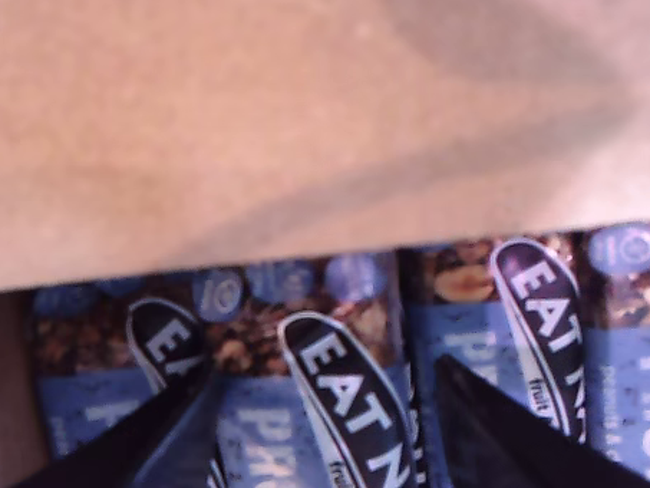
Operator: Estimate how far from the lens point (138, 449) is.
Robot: 0.093 metres
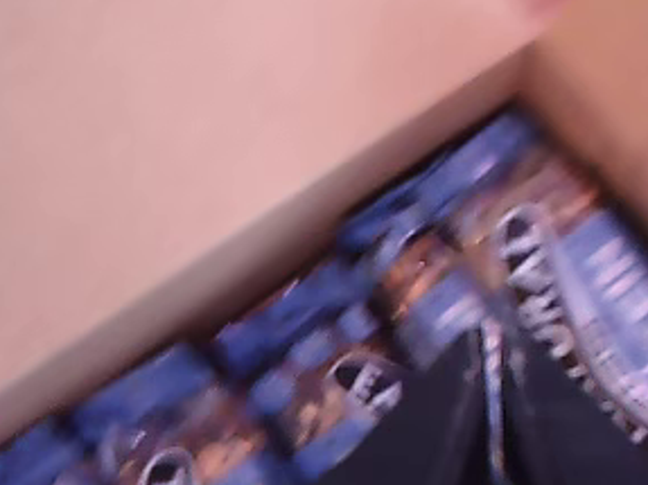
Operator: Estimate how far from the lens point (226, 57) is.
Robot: 0.220 metres
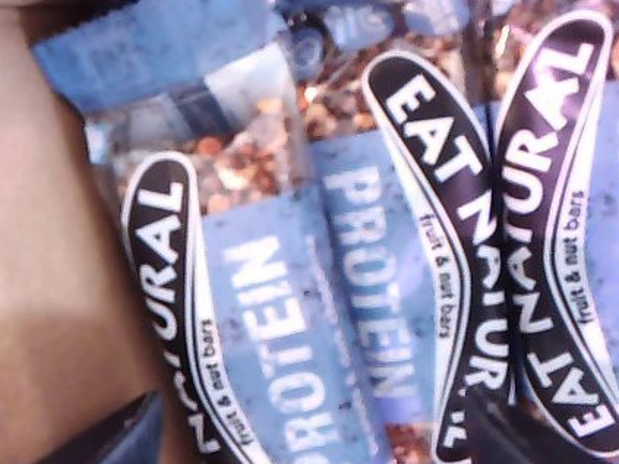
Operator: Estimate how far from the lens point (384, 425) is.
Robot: 0.148 metres
